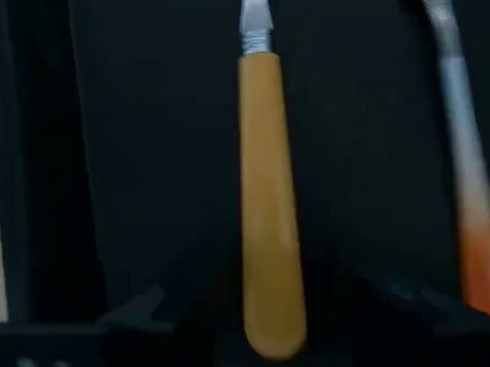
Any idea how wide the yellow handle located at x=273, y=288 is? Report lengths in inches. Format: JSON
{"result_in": 0.6}
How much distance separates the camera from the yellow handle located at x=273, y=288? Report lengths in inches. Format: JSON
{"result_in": 3.9}
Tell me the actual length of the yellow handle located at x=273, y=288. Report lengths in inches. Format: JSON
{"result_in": 3.7}
